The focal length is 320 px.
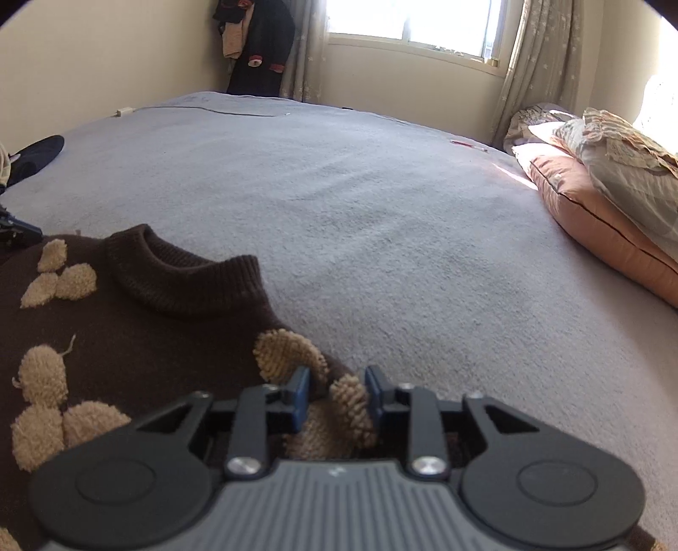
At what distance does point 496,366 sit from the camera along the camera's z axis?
18.0 cm

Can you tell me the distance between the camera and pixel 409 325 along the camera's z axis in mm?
200

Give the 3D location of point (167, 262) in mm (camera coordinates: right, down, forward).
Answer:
(-115, -24, 192)

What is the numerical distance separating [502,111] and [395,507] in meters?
2.175

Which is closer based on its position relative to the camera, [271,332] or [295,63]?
[271,332]

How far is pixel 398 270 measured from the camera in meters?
0.252

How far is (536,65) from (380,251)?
2.120 meters

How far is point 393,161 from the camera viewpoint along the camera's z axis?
1.759ft

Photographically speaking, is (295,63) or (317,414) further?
(295,63)

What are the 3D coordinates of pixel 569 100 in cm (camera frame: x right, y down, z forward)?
(151.7, -129.0, 132.2)

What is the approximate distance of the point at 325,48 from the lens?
5.846 feet

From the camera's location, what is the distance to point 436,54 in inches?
62.69

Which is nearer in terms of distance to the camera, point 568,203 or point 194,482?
point 194,482

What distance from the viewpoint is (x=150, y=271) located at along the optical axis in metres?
0.178

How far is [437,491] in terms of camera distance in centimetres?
4.7

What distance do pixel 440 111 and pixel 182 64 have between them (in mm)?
1878

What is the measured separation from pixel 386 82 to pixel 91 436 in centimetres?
239.4

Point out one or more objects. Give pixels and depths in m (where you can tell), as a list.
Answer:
- sweater [126, 331]: 0.153 m
- cable [211, 110]
